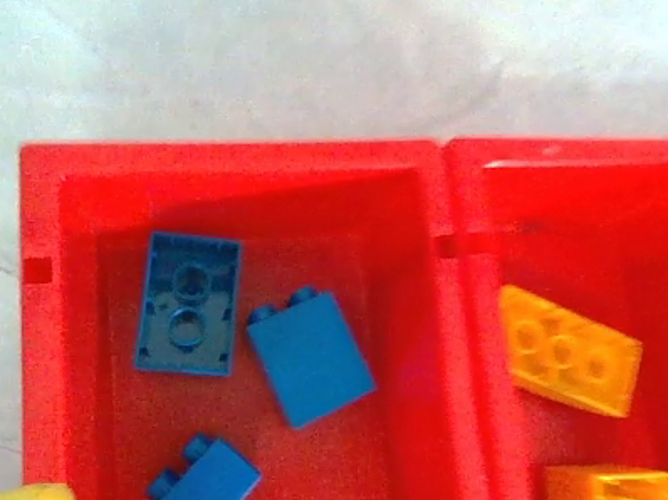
Question: If you faced the camera, which of your ears, right or left, would be farther from the blue brick at (190, 284)?
Answer: left

Question: With x increasing rightward in the image, would sorting the list [the blue brick at (190, 284), the blue lego at (309, 356)] by descending x leave it unchanged?
Answer: no

